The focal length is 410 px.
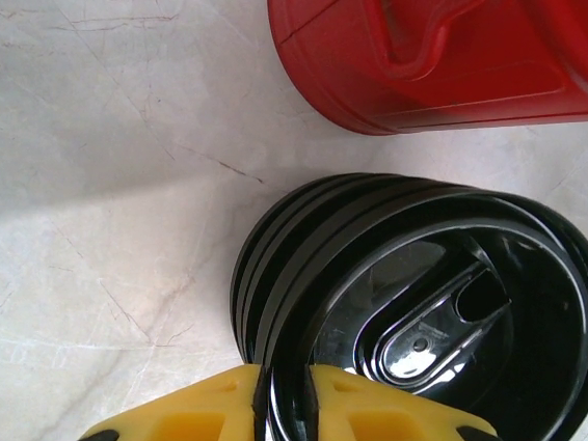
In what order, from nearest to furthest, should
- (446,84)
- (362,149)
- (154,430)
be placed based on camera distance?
(154,430) < (446,84) < (362,149)

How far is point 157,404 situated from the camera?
0.225 feet

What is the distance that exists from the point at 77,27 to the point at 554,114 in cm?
12.8

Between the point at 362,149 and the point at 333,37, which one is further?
the point at 362,149

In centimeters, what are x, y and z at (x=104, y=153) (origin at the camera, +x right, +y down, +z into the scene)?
(-6.0, -2.1, 12.8)

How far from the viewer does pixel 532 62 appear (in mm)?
71

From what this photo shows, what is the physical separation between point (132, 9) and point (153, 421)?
0.118m

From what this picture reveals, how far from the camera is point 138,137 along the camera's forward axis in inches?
5.15

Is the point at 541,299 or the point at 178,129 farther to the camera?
the point at 178,129

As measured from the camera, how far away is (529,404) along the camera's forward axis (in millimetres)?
118

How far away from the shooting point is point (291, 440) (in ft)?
0.300

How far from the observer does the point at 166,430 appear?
0.066 m

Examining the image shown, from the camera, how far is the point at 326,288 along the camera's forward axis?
0.085 metres

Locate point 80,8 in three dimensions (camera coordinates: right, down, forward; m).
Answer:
(-0.063, -0.063, 0.120)

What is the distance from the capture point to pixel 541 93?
3.05 inches

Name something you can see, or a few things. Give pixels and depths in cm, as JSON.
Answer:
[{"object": "black lid", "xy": [424, 323], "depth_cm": 11.7}]

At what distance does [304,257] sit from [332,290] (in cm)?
1.4

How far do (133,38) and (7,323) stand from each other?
3.85 inches
